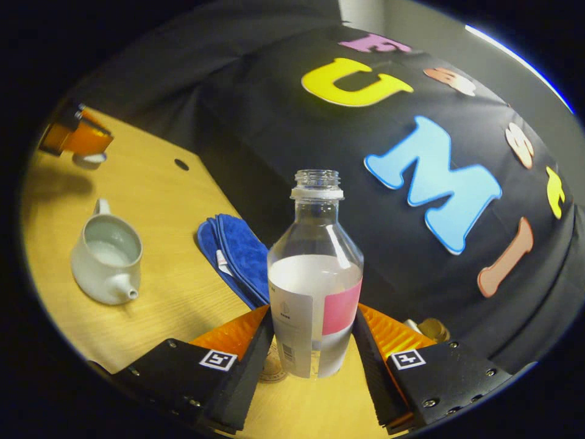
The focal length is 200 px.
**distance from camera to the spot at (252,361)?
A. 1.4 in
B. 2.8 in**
B.

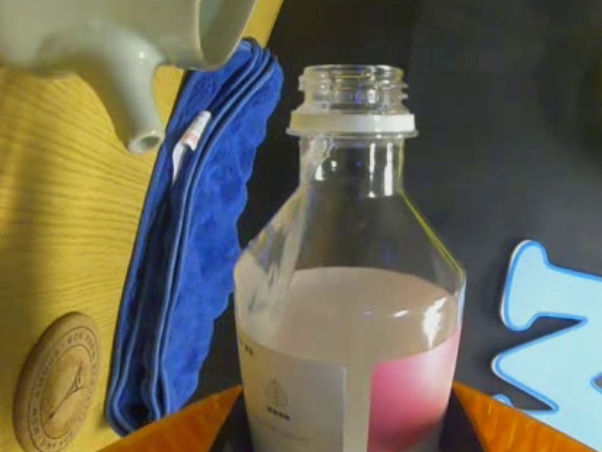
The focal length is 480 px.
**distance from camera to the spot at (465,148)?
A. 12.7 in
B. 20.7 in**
B.

